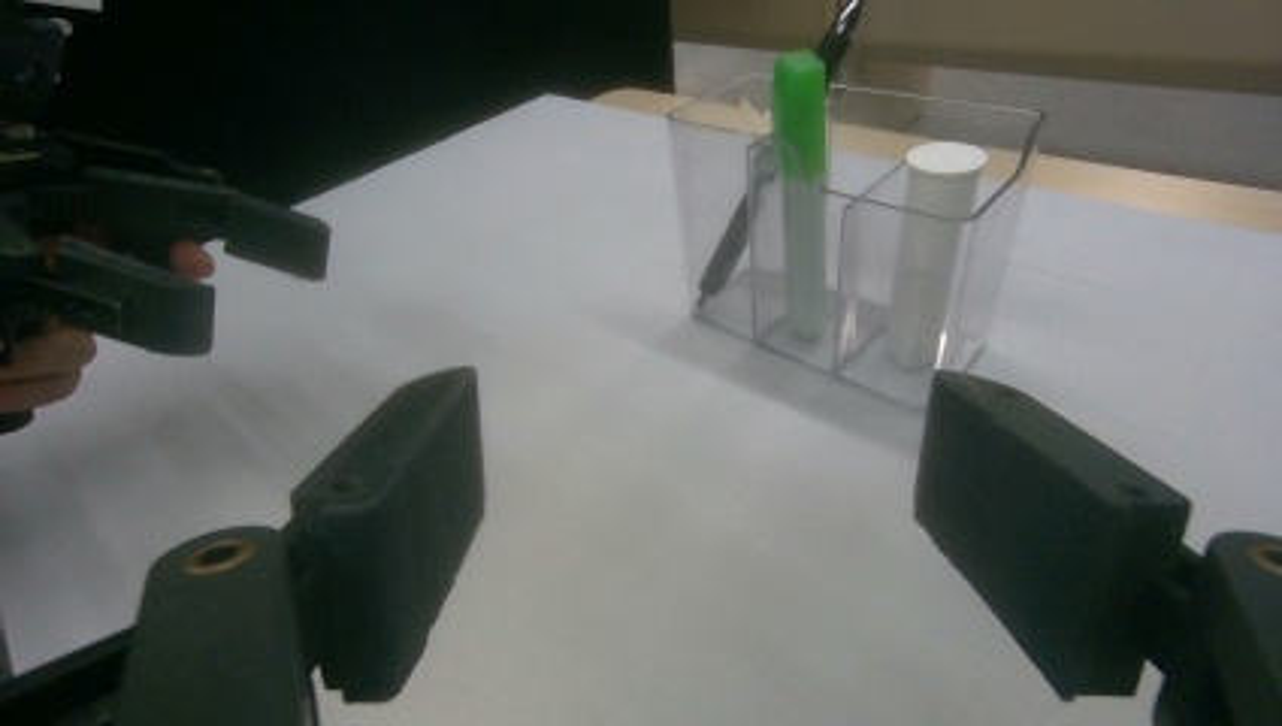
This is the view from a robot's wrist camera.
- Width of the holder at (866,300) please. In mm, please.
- ~130 millimeters
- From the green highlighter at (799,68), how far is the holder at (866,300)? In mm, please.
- ~89 millimeters
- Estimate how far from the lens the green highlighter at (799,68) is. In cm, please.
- ~24.1 centimeters
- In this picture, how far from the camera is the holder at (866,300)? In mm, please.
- ~249 millimeters
